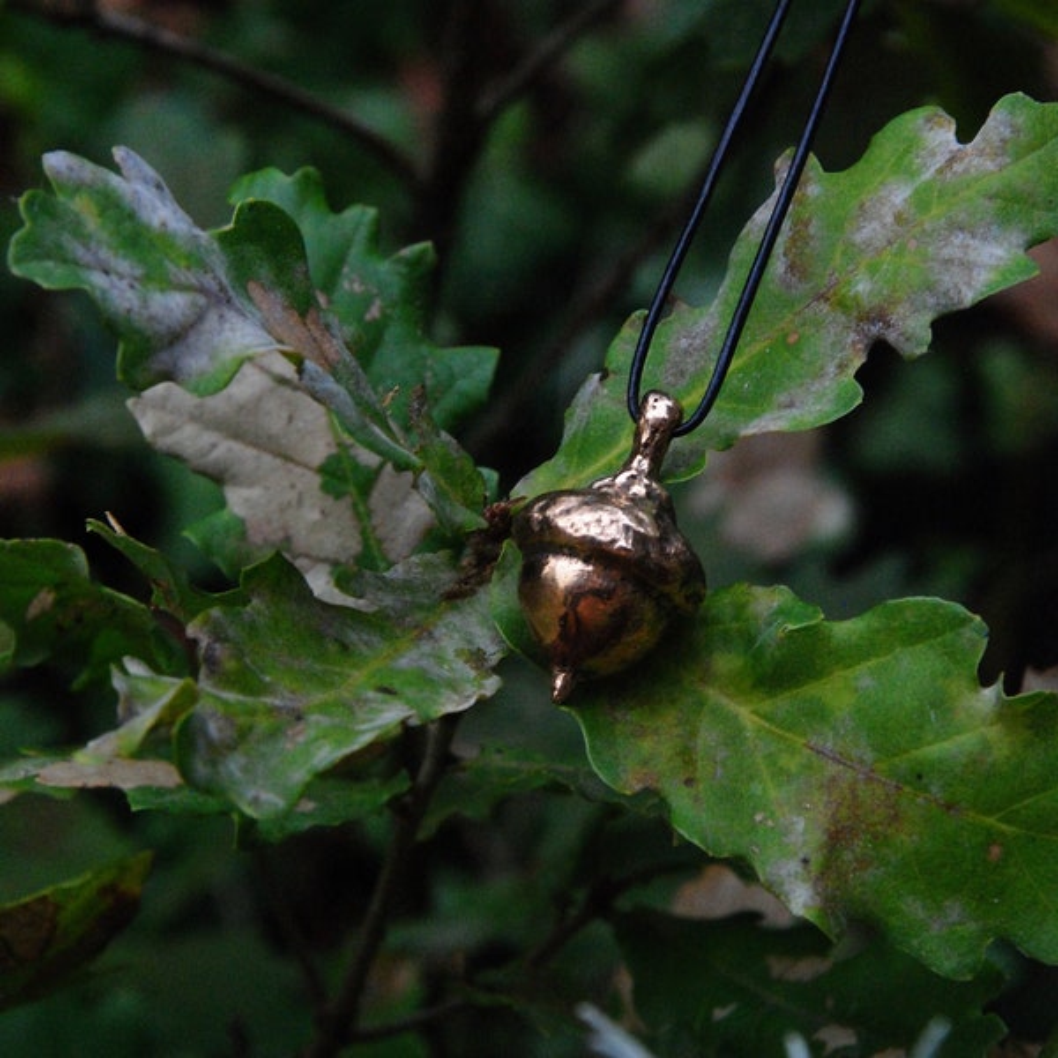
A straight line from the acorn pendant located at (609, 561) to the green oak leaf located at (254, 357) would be 2.1 inches long.
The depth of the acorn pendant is 10.4 inches.
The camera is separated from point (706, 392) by 11.5 inches.
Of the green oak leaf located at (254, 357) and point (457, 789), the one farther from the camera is point (457, 789).
